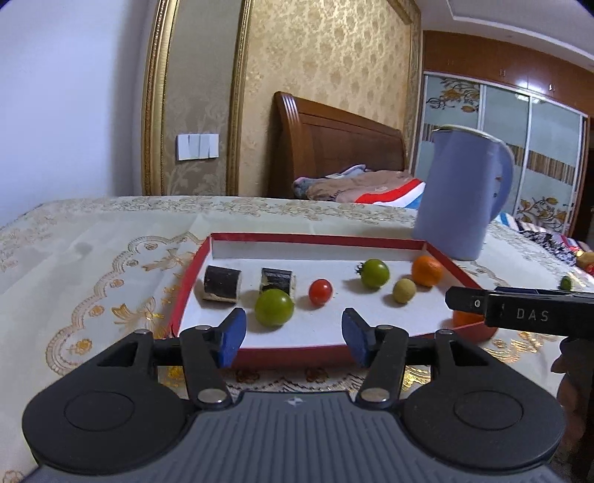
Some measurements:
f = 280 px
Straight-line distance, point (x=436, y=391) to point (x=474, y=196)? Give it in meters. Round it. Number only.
0.46
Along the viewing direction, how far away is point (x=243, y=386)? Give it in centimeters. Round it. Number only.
18
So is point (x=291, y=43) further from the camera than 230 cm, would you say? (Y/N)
N
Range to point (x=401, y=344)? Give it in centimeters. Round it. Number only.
9
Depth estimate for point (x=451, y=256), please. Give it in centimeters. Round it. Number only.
44
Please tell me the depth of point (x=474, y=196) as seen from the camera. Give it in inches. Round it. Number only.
16
